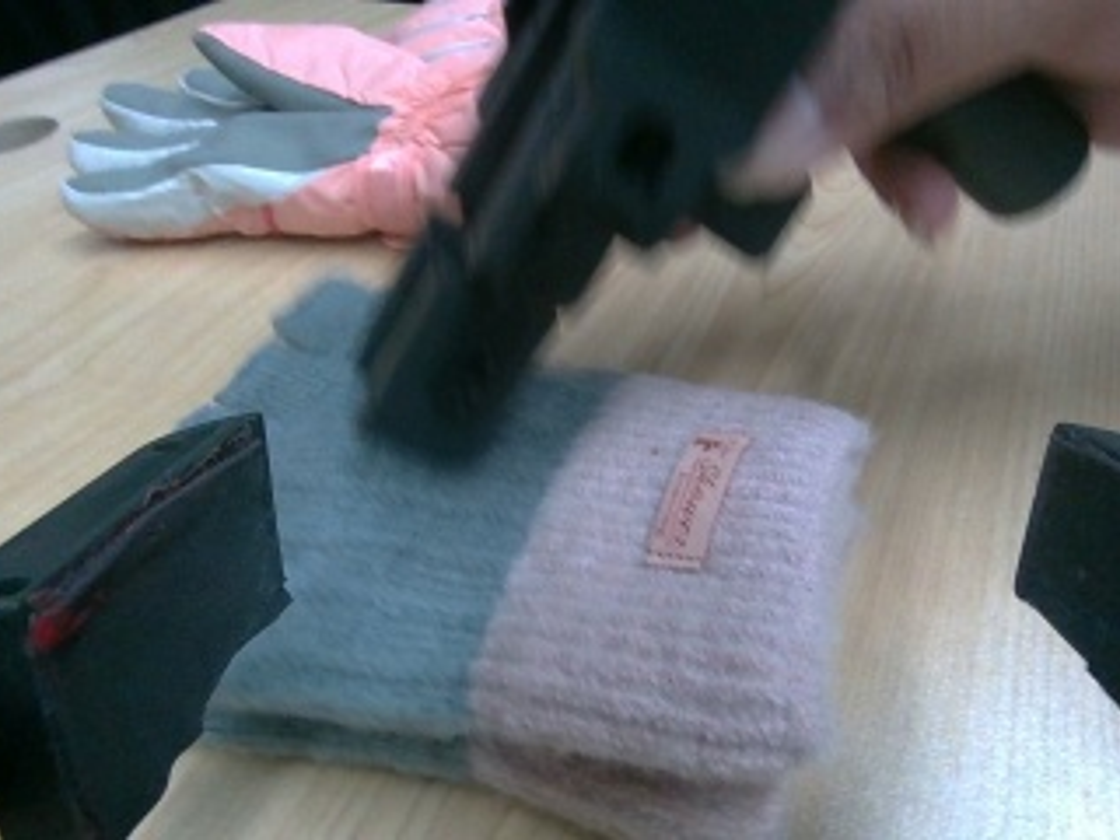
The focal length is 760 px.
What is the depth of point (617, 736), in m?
0.11
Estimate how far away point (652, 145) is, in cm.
9.7
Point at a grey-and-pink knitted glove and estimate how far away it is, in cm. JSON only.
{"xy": [572, 579], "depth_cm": 12.5}
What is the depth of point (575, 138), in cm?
9.6
